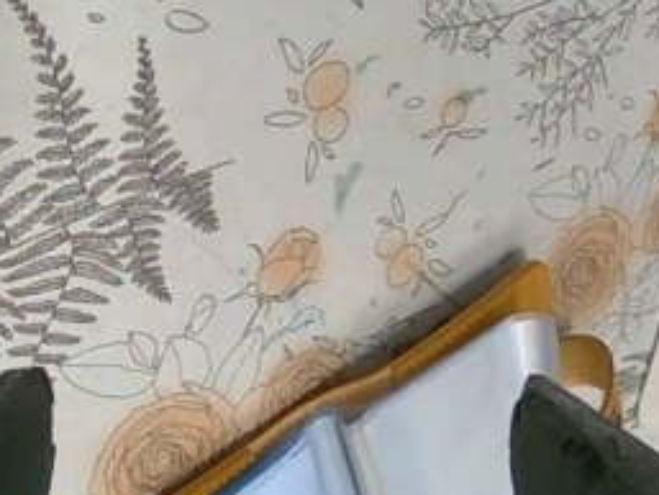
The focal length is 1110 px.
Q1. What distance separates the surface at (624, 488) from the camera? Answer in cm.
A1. I'd estimate 10.1 centimetres.

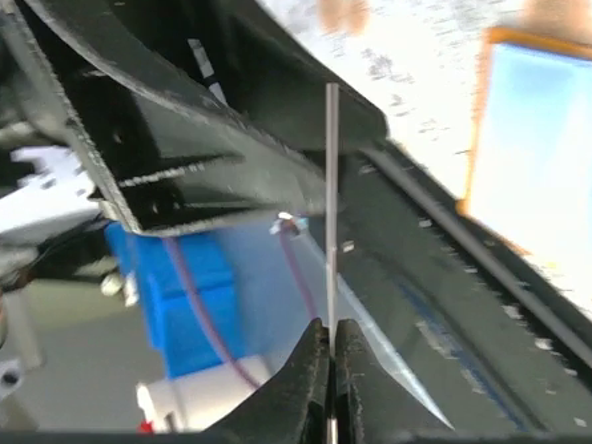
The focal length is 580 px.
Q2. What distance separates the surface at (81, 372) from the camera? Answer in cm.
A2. I'd estimate 227.7 centimetres.

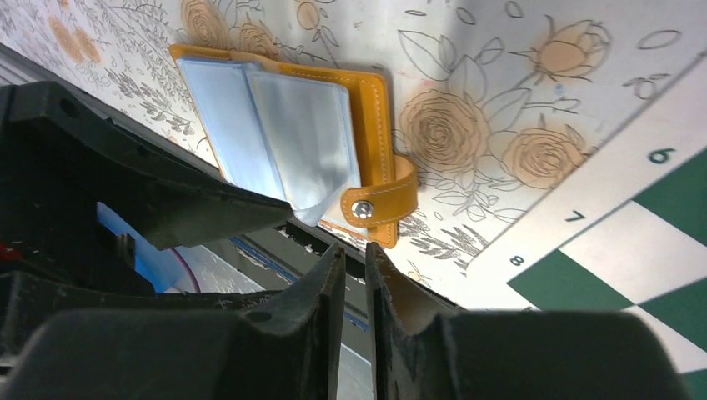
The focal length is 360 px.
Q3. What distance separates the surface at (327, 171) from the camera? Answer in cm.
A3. I'd estimate 19.4 centimetres.

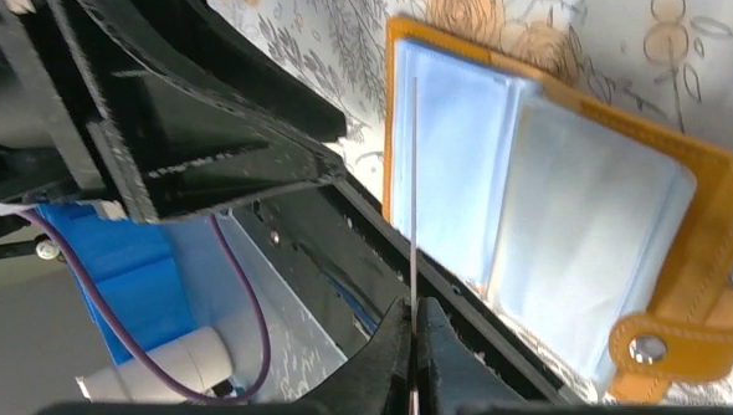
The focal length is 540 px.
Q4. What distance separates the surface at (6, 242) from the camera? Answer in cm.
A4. I'd estimate 121.1 centimetres.

